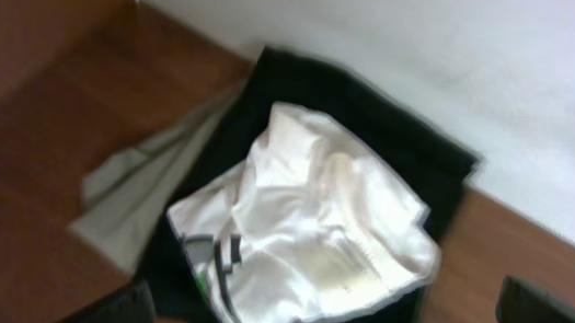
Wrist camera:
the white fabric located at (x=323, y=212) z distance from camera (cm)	31.6
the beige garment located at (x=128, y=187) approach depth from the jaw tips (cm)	22.3
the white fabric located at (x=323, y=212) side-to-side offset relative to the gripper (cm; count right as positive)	-0.4
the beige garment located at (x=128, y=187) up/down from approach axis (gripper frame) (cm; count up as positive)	-8.9
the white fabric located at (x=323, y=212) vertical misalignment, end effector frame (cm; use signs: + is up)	-10.0
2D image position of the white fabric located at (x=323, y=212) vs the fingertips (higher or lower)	higher
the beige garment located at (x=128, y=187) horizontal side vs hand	left
